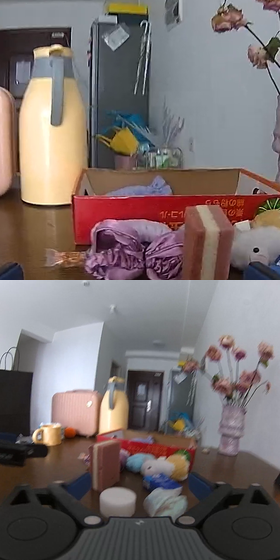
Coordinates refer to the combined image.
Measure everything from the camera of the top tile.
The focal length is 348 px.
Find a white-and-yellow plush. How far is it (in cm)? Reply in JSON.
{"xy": [266, 239], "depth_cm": 37.5}
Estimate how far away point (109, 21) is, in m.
3.063
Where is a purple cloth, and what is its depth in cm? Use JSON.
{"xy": [132, 254], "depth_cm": 36.6}
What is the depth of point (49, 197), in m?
0.647
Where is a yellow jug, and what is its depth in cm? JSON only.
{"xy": [52, 129], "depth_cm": 62.6}
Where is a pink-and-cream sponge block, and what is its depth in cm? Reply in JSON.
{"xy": [207, 268], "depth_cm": 25.7}
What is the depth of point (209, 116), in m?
1.899
